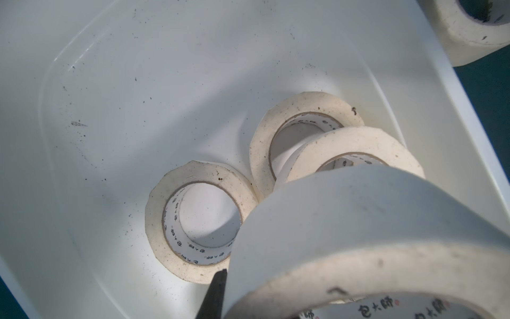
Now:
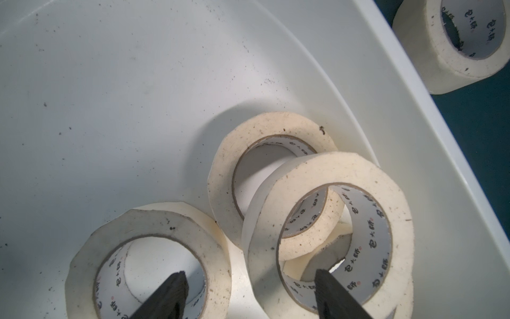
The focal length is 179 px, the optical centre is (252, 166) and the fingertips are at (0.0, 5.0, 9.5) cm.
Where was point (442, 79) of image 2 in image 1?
[458, 51]
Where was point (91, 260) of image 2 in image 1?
[163, 193]
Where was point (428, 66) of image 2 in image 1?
[442, 40]
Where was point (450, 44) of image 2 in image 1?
[464, 14]
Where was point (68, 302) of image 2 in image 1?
[146, 221]
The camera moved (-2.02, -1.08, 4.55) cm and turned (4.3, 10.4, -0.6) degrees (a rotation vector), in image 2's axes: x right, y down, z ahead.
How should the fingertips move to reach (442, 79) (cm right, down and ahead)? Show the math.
Match in image 1: (458, 51)
Lens distortion: small
Corrected for the turn = (458, 51) rotated by (-4.3, -10.4, 0.6) degrees = (390, 87)
Shift in x = 390 - 442 = -52 px
Pixels from centre = 390 - 252 = 138 px
Depth = (focal length * move right - pixels from centre * move ahead) / shift = (179 * (-2.02) - 138 * 4.55) / (-52) = (-361.58 - 627.9) / (-52) = -989.48 / (-52) = 19.0 cm
Right of the camera: about 20.2 cm
Down from the camera: about -8.7 cm
Offset = (right, down, depth) - fingertips = (20.2, -8.7, 19.0) - (0.0, 5.0, 9.5) = (20.2, -13.7, 9.5) cm
Would closing now pinch that exact spot? no
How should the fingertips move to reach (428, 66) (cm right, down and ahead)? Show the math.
Match in image 1: (442, 40)
Lens distortion: small
Corrected for the turn = (442, 40) rotated by (-4.3, -10.4, 0.6) degrees = (379, 77)
Shift in x = 379 - 428 = -49 px
Pixels from centre = 379 - 252 = 127 px
Depth = (focal length * move right - pixels from centre * move ahead) / shift = (179 * (-2.02) - 127 * 4.55) / (-49) = (-361.58 - 577.85) / (-49) = -939.43 / (-49) = 19.2 cm
Right of the camera: about 18.9 cm
Down from the camera: about -10.1 cm
Offset = (right, down, depth) - fingertips = (18.9, -10.1, 19.2) - (0.0, 5.0, 9.5) = (18.9, -15.1, 9.7) cm
Would closing now pinch that exact spot? no
